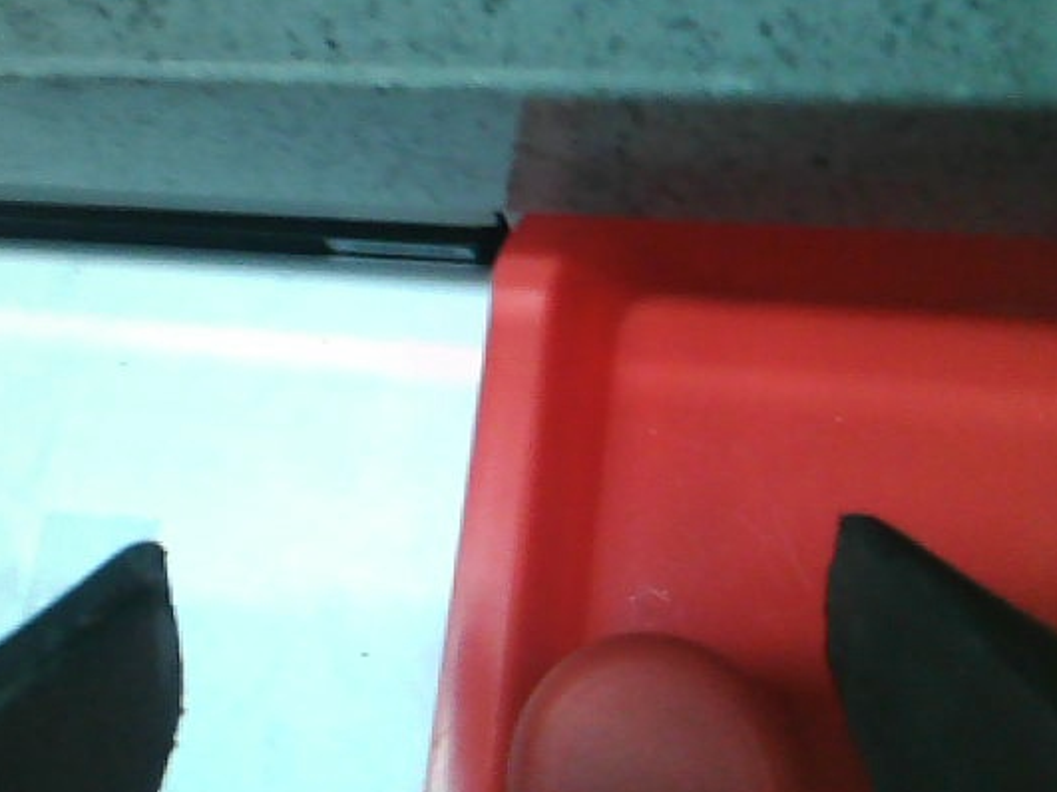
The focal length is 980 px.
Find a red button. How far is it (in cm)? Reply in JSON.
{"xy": [657, 743], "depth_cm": 13.0}
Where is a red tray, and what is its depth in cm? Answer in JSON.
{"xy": [797, 381], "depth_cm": 21.9}
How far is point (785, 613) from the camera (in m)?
0.204
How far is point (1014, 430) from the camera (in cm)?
20.7
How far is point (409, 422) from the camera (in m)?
0.234
